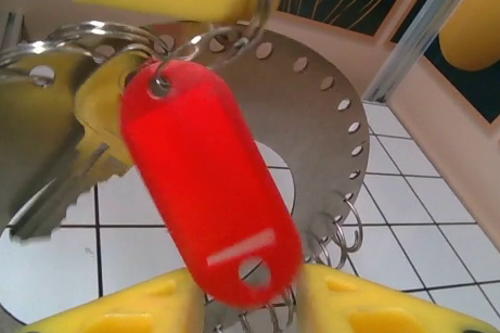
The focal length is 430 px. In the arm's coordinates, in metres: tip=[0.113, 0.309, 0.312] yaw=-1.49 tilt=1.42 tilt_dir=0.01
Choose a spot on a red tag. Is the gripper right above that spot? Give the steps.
Red tag: at (207, 181)
Going straight down, the gripper lands at: (249, 288)
Error right in the picture ~ -0.019 m
Error up in the picture ~ -0.001 m
Picture right, in the arm's axes = (cos(yaw), sin(yaw)) = (cos(-1.49), sin(-1.49)) = (0.081, -0.997)
Picture up, in the arm's axes = (-sin(yaw), cos(yaw)) = (0.997, 0.081)
Move = error right * picture right + error up * picture up = -0.019 * (0.081, -0.997) + (-0.001) * (0.997, 0.081) = (-0.003, 0.019) m
Goal = tip + move = (0.113, 0.309) + (-0.003, 0.019) = (0.110, 0.328) m
Distance to move = sqrt((-0.003)**2 + 0.019**2) = 0.019 m
Lined up (within 0.02 m)? 0.019 < 0.02, so yes
